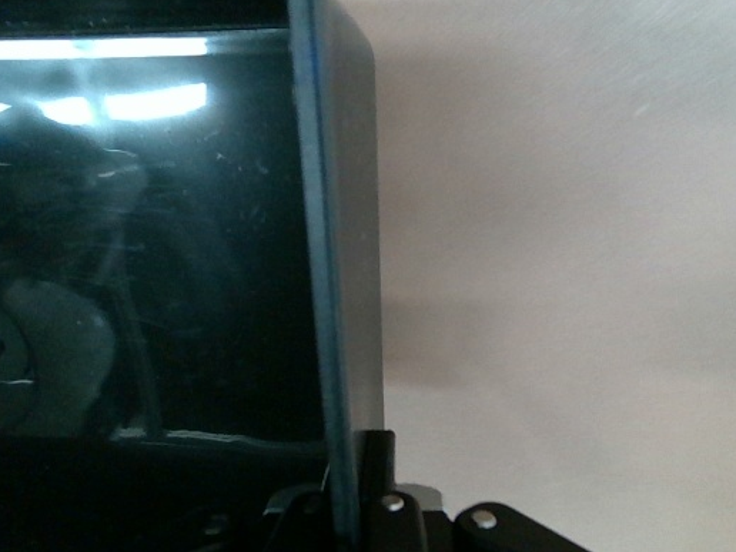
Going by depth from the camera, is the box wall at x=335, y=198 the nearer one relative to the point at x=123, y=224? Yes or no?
Yes.
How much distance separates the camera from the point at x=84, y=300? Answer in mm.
About 230 millimeters.
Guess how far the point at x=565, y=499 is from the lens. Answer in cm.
About 25.4 centimeters.
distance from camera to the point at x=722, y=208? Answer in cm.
About 18.8 centimeters.
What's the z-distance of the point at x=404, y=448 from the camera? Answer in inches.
About 10.2 inches.
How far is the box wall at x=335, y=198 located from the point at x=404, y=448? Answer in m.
About 0.198 meters.
